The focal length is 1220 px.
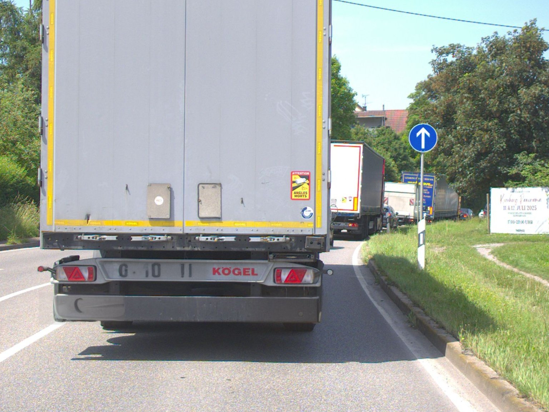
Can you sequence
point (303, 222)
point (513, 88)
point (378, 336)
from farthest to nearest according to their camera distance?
point (513, 88)
point (378, 336)
point (303, 222)

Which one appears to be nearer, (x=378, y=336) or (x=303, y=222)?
(x=303, y=222)

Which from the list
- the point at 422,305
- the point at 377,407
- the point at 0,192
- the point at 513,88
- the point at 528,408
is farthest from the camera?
the point at 513,88

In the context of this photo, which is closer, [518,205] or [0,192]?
[0,192]

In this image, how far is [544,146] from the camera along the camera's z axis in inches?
1982

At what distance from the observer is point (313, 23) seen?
10.5 m

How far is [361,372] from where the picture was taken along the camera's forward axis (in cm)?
1048

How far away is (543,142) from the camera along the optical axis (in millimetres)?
50534

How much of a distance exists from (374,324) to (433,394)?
5.04 m

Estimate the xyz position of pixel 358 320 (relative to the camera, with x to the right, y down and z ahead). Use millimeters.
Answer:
(1026, 1383, 14880)

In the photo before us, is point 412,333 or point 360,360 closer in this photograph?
point 360,360

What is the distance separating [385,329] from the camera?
550 inches

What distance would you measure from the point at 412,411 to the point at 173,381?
2177 mm

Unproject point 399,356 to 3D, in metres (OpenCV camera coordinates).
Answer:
(1.19, 1.41, 11.58)

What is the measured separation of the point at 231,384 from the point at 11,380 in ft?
5.81

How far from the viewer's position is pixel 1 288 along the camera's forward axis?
18.8m

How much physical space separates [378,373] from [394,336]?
2849 mm

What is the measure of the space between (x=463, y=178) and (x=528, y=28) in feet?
38.0

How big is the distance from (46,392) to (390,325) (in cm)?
594

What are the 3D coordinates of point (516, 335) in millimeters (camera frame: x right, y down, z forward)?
(2218, 1179, 11232)

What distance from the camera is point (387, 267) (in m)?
23.9

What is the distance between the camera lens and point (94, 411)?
846 centimetres

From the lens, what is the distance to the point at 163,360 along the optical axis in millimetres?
10972
